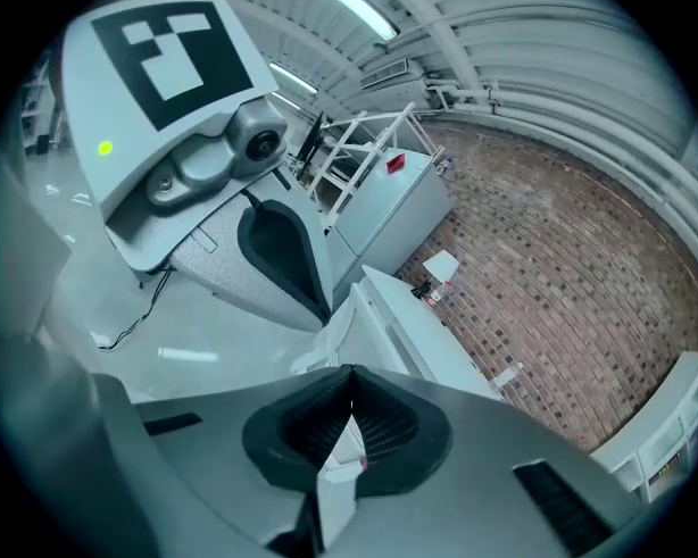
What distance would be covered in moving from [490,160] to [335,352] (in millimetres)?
2000

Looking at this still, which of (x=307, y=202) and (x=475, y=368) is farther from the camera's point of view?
(x=475, y=368)

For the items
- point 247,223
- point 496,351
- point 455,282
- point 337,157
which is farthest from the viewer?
point 337,157

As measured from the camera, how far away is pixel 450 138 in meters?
1.475

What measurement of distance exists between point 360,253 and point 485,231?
3.355 ft

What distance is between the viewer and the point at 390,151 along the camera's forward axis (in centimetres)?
119.3

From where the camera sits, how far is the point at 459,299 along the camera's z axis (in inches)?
46.48

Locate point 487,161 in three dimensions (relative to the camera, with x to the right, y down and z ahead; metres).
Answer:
(1.280, -1.100, 1.150)

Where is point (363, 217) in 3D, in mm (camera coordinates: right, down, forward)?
(110, -480, 1292)

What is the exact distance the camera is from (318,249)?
130mm

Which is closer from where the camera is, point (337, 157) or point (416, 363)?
point (416, 363)

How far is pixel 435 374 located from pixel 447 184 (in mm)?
1704

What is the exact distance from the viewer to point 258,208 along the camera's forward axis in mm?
108

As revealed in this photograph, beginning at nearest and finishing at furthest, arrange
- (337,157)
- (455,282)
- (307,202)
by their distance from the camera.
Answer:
1. (307,202)
2. (455,282)
3. (337,157)

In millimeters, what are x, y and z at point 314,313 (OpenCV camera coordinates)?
(-25, 25, 121)

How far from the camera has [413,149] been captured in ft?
5.291

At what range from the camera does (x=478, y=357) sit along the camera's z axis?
975 millimetres

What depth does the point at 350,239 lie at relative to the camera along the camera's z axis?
1.353 meters

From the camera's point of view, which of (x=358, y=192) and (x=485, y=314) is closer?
(x=485, y=314)

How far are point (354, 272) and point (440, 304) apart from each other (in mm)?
757

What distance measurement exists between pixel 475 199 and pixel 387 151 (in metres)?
0.869

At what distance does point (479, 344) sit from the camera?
99.3cm

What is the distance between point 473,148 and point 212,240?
2219mm
